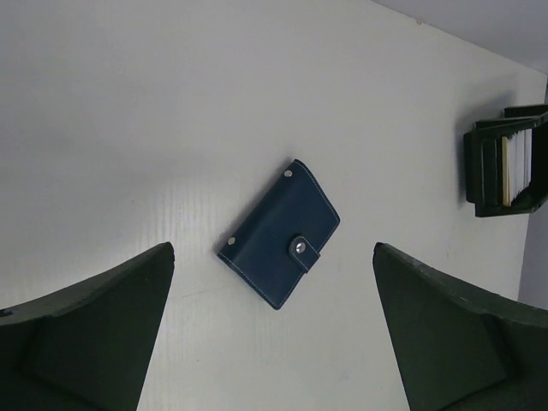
(1) what depth is the credit cards at [516, 167] at
Use cm. Just the number.
Solution: 42.0
(2) depth of point [467, 146]
Use cm. Just the number.
Solution: 43.6
(3) I want to know how far point [366, 379] is from the camera. Use cm. Just the number.
Solution: 38.9
(4) Need depth of the card holder at [280, 235] from the camera. Use cm. Just the number.
Solution: 27.4
(5) Could you check which is nearer to the camera, point [78, 370] or point [69, 205]?
Solution: point [78, 370]
(6) Give me the depth of point [65, 249]. Use cm. Just the number.
Solution: 20.0
(7) Is point [48, 323] nearer to the camera than point [479, 72], or the other way round?
Solution: point [48, 323]
